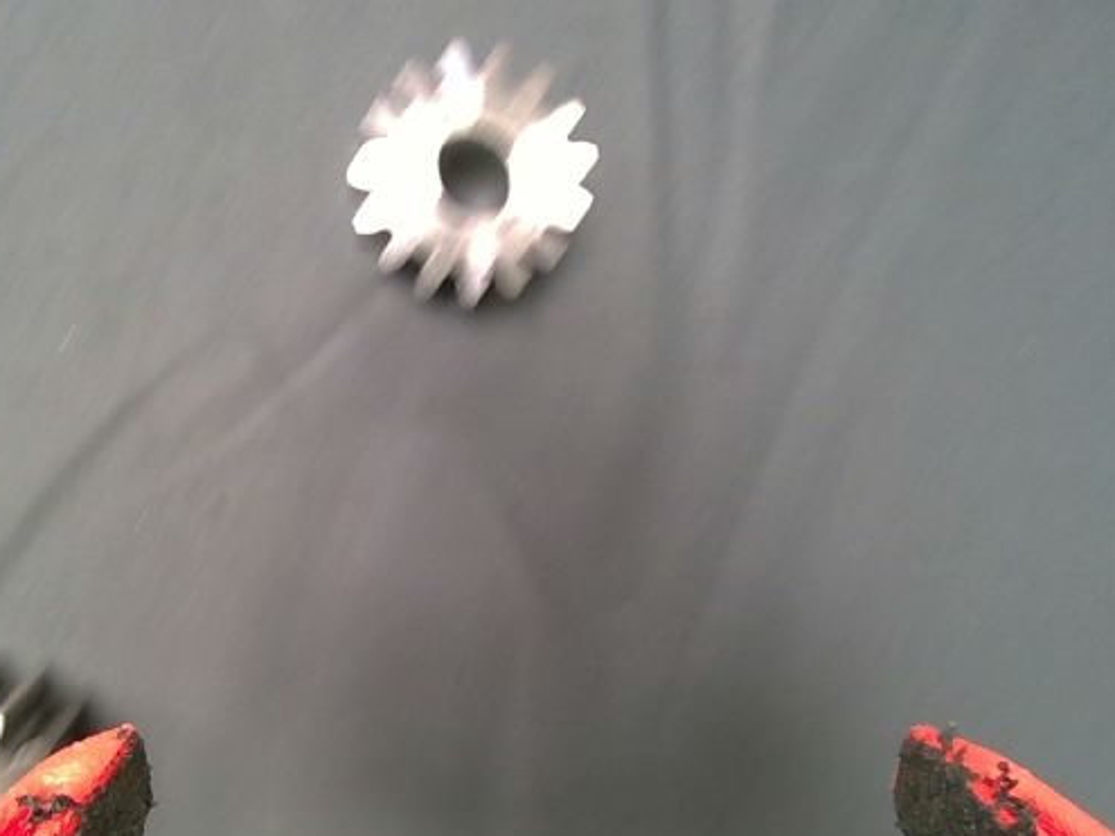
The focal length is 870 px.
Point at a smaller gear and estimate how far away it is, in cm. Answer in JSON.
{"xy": [469, 167], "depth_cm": 17.8}
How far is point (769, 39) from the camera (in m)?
0.178
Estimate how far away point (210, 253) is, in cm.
17.9
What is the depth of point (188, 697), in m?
0.197
